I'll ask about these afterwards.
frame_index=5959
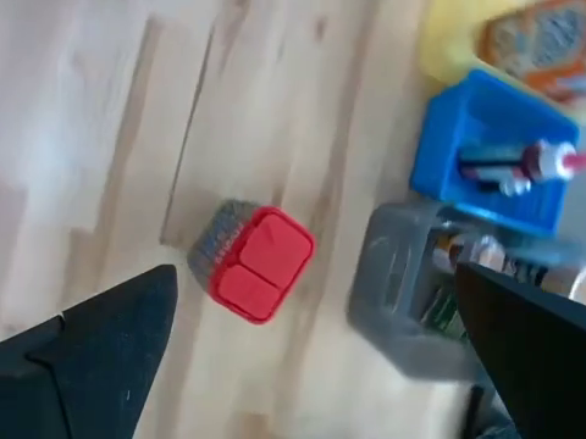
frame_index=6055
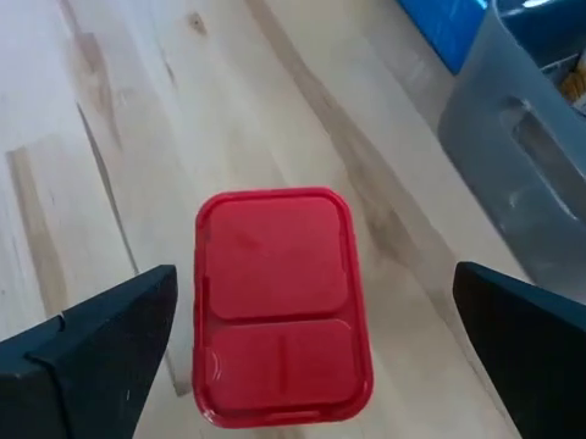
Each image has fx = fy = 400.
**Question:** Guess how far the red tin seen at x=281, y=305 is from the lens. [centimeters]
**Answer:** 10.8

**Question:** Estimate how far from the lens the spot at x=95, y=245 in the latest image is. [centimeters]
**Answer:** 19.6

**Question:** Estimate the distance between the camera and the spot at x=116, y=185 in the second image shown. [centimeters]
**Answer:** 20.8

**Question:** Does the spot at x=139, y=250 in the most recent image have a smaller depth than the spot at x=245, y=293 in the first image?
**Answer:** Yes.

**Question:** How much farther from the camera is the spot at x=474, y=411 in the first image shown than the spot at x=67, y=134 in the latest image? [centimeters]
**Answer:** 21.7

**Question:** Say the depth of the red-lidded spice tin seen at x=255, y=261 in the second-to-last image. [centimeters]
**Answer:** 23.6

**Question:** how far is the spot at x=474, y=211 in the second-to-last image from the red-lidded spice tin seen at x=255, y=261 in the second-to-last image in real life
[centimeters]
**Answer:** 20.2

